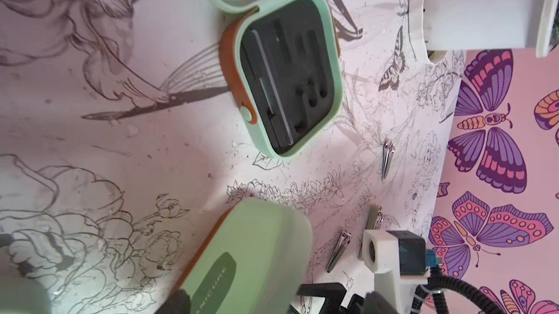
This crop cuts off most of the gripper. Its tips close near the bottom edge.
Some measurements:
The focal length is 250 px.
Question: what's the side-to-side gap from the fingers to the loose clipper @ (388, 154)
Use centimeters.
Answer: 16.2 centimeters right

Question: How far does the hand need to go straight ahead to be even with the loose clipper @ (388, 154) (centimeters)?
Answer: ~27.4 centimeters

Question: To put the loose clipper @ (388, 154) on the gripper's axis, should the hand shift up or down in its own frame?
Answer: down

